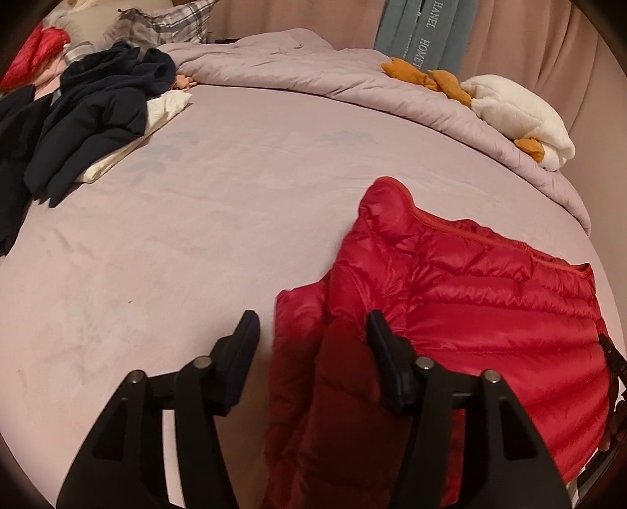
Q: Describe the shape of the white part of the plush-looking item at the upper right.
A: Rounded and plump, like an oval
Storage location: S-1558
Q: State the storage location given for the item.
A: The storage location is S-1558.
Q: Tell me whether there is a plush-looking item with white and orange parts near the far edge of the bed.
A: Yes, a soft white and orange item is lying near the far edge.
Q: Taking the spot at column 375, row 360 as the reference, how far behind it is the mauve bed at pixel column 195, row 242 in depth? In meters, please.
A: 0.100 m
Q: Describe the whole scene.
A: A bed with a pale pinkish sheet has a red quilted garment in the foreground and a pile of dark and light clothes at the upper left. A folded-back quilt and a white and orange plush-looking item lie along the far side, with pinkish curtains behind. Black gripper fingers are visible at the bottom of the view.
